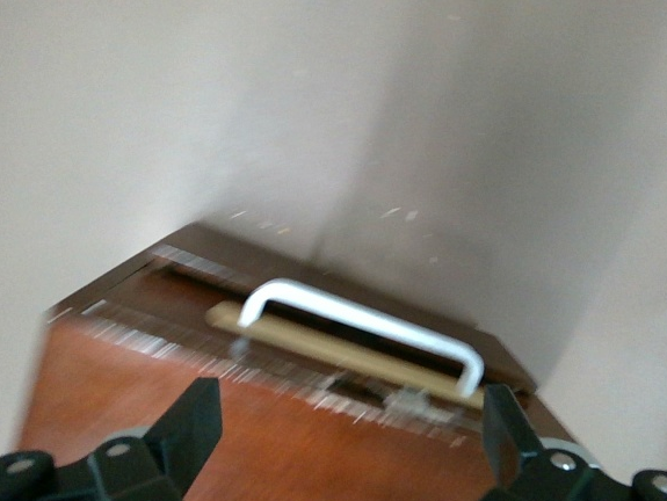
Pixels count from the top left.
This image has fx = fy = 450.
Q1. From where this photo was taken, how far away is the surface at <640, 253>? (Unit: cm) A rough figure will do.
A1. 45 cm

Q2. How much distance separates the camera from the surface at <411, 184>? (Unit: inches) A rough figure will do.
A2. 17 in

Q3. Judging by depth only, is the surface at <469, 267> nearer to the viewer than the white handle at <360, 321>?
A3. No

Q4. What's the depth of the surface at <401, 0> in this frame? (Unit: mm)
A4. 390 mm

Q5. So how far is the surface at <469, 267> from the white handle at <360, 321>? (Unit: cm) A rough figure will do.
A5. 20 cm

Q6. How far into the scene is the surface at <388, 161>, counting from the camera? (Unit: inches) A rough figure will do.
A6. 17 in

